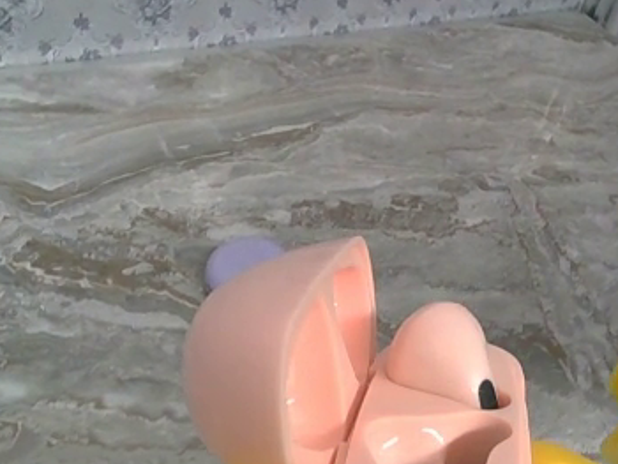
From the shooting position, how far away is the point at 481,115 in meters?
0.568

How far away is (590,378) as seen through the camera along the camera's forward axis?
0.384 meters

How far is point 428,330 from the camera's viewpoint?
76mm

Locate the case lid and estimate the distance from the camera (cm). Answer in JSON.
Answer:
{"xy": [255, 371], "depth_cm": 6.1}

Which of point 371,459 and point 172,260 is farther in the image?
point 172,260

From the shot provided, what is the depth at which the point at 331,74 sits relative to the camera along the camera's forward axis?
0.573 metres

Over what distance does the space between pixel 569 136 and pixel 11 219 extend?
1.381 ft

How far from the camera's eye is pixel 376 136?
0.521m

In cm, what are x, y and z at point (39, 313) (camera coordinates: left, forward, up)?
(13.6, 37.2, -4.1)

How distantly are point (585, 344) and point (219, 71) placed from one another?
13.30 inches

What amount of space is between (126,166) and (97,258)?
0.079 metres

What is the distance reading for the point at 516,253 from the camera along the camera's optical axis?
45.3 cm

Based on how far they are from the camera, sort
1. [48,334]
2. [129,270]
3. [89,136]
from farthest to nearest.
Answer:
[89,136]
[129,270]
[48,334]

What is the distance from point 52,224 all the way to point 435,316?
0.376 meters

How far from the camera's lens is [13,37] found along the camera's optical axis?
1.719 feet

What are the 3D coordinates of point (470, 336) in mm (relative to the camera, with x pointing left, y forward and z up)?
(-18, 76, -12)

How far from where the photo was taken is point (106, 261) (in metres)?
0.403

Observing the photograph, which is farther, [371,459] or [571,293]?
[571,293]
